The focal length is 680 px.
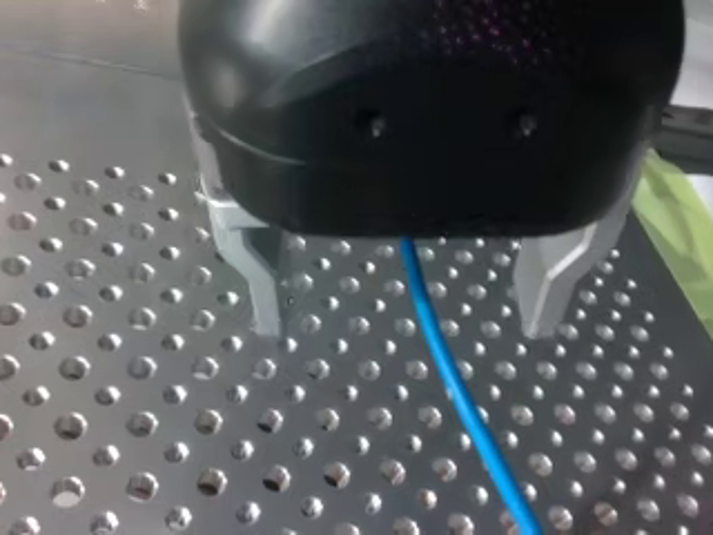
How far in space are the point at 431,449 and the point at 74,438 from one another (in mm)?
116

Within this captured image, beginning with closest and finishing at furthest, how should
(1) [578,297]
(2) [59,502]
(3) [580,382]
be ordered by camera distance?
(2) [59,502] → (3) [580,382] → (1) [578,297]

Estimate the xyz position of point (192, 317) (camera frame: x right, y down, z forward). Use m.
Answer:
(-0.058, 0.018, 0.240)

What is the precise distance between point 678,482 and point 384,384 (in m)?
0.124

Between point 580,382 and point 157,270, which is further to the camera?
point 580,382

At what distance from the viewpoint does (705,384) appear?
0.305 m

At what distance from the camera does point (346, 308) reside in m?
0.264

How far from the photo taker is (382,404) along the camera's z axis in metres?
0.241

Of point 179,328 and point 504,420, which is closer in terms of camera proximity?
point 179,328

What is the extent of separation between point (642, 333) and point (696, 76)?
31.4 cm

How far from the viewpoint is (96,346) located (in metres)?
0.220

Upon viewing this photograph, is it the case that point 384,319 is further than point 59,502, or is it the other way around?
point 384,319

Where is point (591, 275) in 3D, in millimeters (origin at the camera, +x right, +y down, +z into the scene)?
(114, 4, 328)

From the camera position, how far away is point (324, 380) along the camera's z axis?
0.786 feet

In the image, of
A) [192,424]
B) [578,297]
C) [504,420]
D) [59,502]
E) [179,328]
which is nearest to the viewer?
[59,502]

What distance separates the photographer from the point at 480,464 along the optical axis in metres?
0.238

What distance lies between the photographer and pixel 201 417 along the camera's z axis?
0.217 meters

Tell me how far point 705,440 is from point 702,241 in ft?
0.443

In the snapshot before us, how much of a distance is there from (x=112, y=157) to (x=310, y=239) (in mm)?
86

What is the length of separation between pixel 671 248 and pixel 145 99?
0.909 feet

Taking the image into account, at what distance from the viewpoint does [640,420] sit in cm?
27.8

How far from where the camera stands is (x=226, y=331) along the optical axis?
0.239 metres

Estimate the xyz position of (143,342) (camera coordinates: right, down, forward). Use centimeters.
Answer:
(-7.1, 2.5, 22.6)
